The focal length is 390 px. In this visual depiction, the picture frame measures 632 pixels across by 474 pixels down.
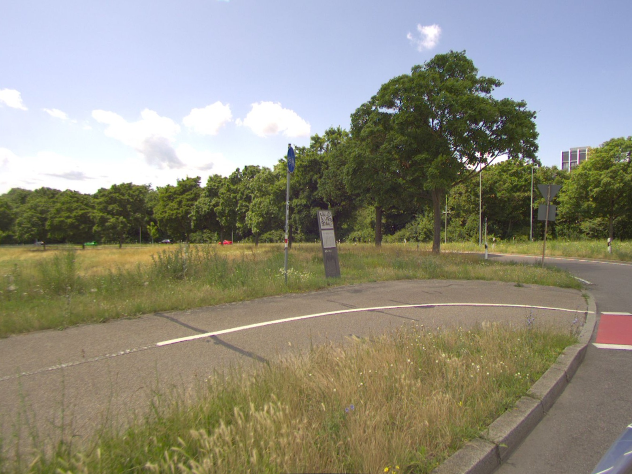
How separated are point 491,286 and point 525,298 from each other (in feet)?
4.39

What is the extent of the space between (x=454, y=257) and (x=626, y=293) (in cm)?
785

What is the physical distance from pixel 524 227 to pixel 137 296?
2208 inches

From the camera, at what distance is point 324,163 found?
38.1 meters

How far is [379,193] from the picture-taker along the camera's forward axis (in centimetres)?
2398

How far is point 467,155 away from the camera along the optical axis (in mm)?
22721

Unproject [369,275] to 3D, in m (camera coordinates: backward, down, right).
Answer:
(-11.82, 1.11, 1.61)

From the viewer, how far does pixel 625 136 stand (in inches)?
1813

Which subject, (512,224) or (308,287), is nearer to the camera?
(308,287)

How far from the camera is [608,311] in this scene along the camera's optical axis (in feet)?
26.1

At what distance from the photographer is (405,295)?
880cm

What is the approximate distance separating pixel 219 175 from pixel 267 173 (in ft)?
86.3

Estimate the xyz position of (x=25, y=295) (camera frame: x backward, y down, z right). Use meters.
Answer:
(-6.76, 0.94, -4.91)

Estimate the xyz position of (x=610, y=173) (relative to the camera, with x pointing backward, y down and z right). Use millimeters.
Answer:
(-43602, -6953, 33456)

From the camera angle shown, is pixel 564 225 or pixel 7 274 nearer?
pixel 7 274

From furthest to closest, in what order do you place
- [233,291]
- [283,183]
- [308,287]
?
[283,183], [308,287], [233,291]

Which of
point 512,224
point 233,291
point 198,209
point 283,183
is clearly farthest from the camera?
point 198,209

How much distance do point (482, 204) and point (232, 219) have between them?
43.1m

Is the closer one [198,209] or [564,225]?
[564,225]

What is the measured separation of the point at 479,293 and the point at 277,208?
132ft

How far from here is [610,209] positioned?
47248mm

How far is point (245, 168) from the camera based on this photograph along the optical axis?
6488cm

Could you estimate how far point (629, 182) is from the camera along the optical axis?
44024 millimetres
